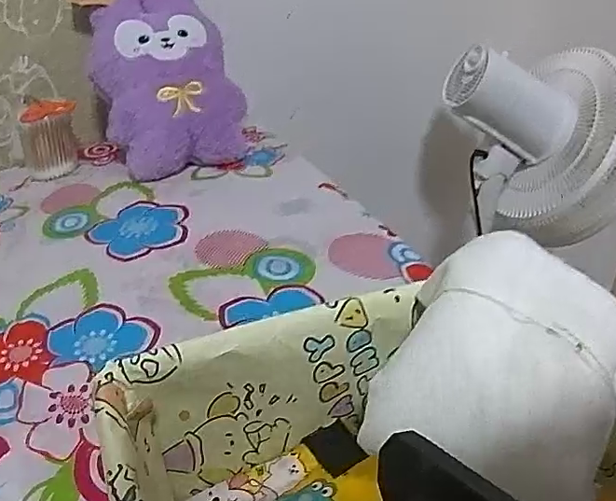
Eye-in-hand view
The scene depth at the spot at pixel (527, 30) is 82.6cm.
The spot at pixel (473, 68) appears at a camera distance of 65.9cm.
In the real scene, the spot at pixel (235, 156) and the spot at pixel (527, 30) are separated by 57.1cm, point to point.
The spot at pixel (605, 78) appears at a camera distance of 64.1cm.
The spot at pixel (538, 90) and the spot at pixel (485, 179) are 13.7cm apart.
The Euclidean distance from the spot at pixel (473, 68) to the spot at pixel (605, 78) measures 17.4cm.
Of the two, the spot at pixel (235, 156) and the spot at pixel (485, 179), the one nearest the camera is the spot at pixel (235, 156).
